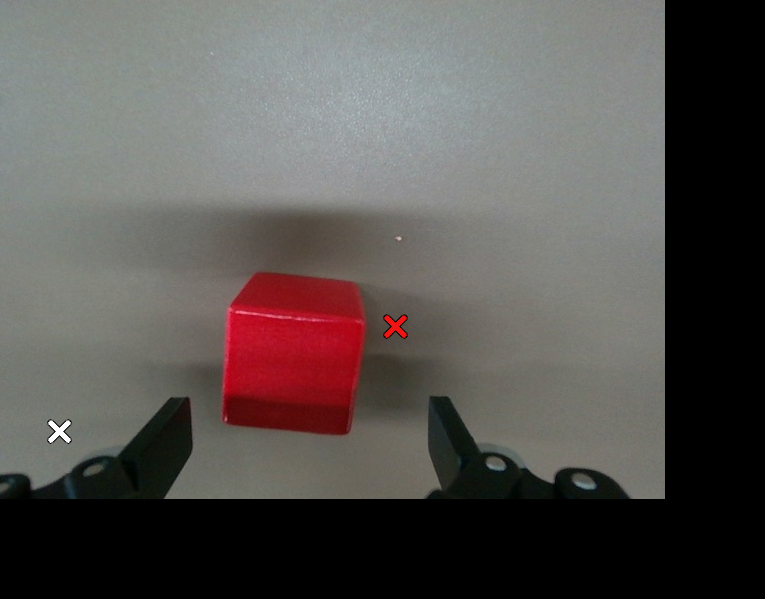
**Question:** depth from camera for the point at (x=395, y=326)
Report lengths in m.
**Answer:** 0.196m

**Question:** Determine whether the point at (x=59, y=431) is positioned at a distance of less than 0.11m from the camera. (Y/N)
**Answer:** N

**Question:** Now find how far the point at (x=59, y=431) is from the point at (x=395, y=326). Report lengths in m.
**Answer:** 0.180m

